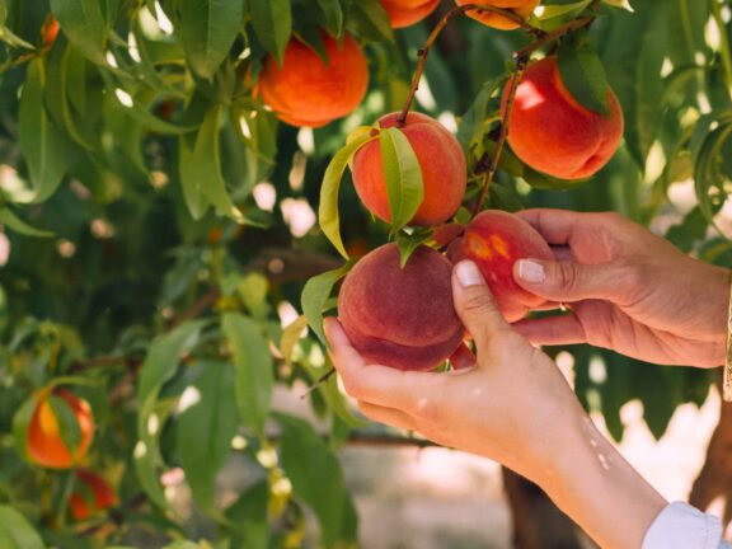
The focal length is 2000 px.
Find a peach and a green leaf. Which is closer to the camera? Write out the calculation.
Peach: pixel (400, 309), depth ≈ 94.7 cm
Green leaf: pixel (206, 430), depth ≈ 121.3 cm
Compare the depths: 94.7 < 121.3
Closer to the camera: peach
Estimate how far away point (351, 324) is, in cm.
97.1
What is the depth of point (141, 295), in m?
1.631
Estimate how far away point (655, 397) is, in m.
1.415
